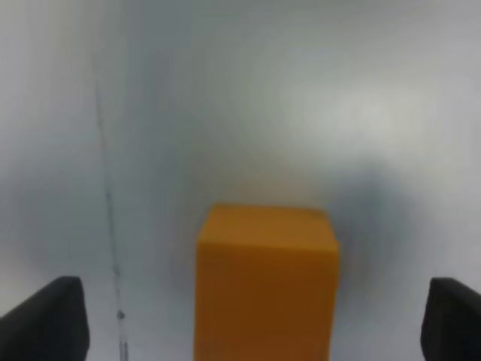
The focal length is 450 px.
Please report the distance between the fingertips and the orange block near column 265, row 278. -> Approximately 0.7 cm.
